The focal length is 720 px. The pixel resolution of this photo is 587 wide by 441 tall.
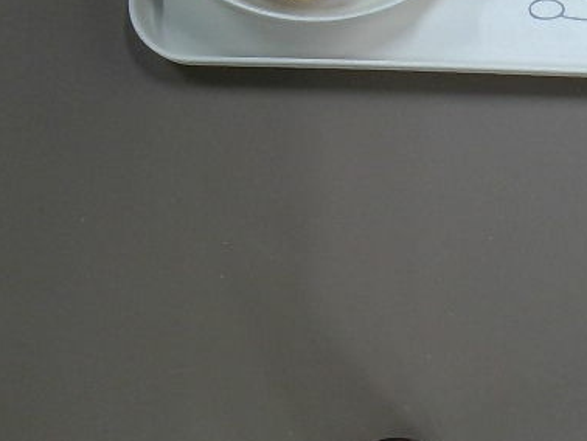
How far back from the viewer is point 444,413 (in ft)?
1.176

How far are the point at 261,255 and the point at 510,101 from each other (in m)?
0.159

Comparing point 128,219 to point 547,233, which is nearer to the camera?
point 547,233

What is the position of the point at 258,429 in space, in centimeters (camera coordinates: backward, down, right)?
(-36.8, 10.8, -1.8)

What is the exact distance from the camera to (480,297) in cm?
36.8

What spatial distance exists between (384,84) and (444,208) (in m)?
0.077

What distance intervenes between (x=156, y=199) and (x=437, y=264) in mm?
155

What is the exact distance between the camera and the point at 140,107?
16.11 inches

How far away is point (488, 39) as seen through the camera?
0.394 meters

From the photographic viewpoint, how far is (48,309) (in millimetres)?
392

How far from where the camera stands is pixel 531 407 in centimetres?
35.4

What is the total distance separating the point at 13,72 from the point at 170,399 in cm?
20.1

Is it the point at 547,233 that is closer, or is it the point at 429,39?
the point at 547,233

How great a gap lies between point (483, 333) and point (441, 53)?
0.505 feet

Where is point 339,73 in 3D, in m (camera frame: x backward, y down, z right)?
(-0.401, -0.080, 0.026)

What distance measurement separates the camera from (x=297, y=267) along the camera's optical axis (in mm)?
382

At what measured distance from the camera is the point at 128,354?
0.383m

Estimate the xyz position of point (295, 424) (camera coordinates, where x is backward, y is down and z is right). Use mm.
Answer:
(-366, 105, 1)

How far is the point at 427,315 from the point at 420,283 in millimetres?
18

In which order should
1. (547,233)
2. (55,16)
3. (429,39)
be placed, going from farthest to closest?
(55,16)
(429,39)
(547,233)

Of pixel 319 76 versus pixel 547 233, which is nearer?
pixel 547 233

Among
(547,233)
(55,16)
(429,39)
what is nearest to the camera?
(547,233)

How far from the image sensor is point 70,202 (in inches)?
15.86
